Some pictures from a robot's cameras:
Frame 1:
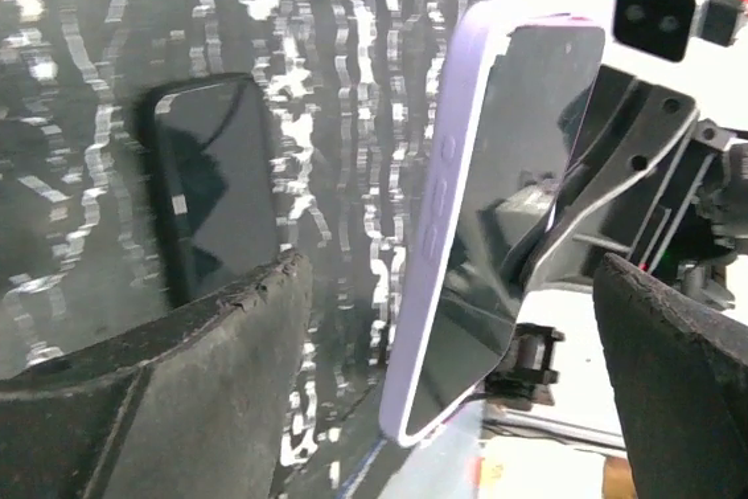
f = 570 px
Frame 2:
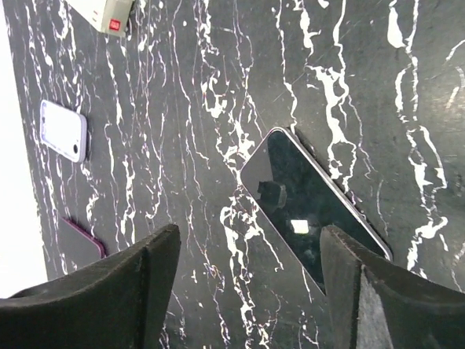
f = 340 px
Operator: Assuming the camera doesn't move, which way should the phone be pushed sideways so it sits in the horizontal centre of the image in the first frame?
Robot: left
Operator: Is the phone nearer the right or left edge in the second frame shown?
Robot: right
